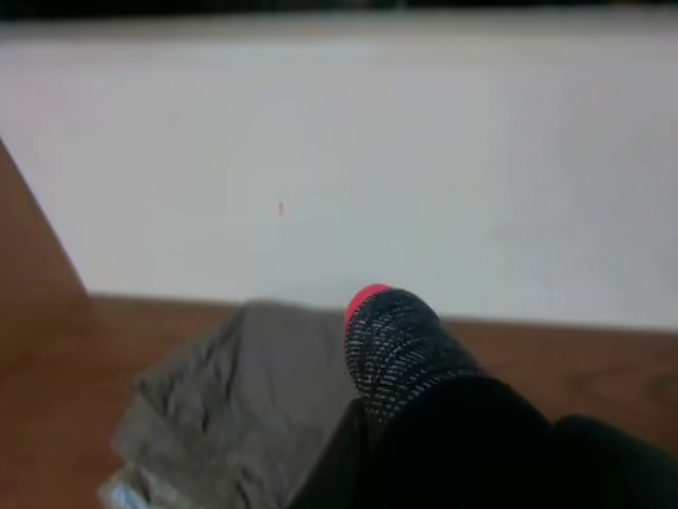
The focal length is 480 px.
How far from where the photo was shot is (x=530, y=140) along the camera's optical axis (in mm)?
478

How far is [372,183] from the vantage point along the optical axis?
552 millimetres

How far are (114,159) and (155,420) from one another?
32.7cm

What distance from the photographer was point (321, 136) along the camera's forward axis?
532 mm

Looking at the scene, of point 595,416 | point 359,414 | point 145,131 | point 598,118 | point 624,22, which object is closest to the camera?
point 359,414

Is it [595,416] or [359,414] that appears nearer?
[359,414]

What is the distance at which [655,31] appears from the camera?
391 mm

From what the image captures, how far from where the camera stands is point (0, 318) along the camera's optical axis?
65.0 cm

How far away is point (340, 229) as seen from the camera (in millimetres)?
604

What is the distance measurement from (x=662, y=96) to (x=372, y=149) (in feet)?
0.967

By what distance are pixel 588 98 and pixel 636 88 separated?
0.044 meters

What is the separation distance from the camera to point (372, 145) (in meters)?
0.524

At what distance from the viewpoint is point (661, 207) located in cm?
48.7

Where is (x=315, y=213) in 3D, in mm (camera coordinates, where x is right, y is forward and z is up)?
(-27, 597, 51)

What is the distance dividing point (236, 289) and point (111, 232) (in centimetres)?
18.6

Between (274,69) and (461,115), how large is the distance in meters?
0.198

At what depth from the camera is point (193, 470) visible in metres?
0.449

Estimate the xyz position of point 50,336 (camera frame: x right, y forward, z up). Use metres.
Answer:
(-0.405, 0.714, -0.116)

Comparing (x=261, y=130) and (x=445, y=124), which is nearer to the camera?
(x=445, y=124)

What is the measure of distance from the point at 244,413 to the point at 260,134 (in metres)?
0.301

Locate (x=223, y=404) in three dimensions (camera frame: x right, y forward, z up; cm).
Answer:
(-11.4, 48.8, -15.0)

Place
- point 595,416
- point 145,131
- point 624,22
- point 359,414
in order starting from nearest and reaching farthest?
point 359,414 < point 624,22 < point 595,416 < point 145,131

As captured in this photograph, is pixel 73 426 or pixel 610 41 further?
pixel 73 426
